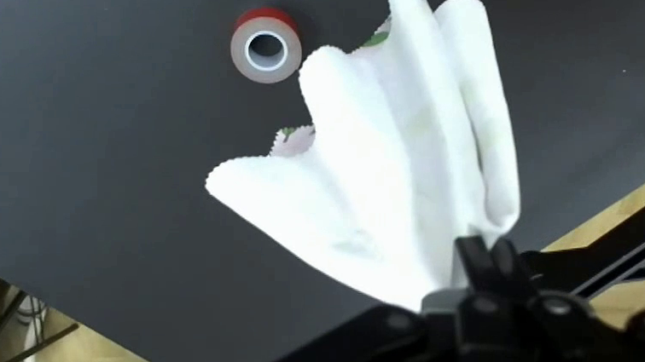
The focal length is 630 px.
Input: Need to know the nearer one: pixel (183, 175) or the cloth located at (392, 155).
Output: It's the cloth located at (392, 155).
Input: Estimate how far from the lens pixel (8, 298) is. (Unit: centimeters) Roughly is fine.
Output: Roughly 147 centimetres from the viewpoint.
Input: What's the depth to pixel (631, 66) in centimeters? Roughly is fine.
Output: It's roughly 53 centimetres from the lens.
